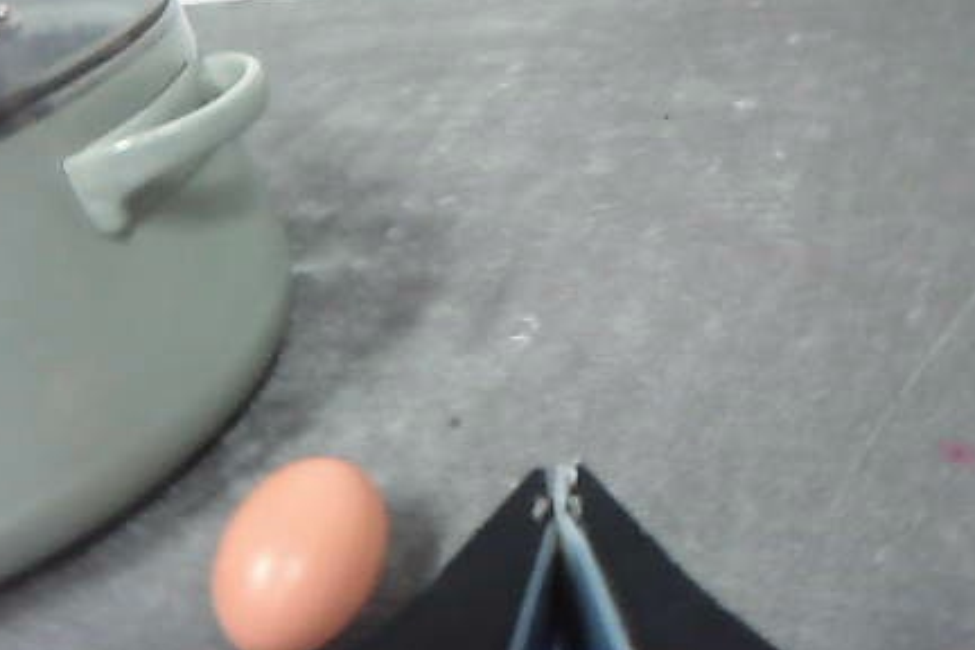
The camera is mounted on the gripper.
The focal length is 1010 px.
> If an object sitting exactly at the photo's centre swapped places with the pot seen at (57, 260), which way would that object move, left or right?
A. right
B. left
B
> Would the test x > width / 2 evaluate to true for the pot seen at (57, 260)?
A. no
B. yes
A
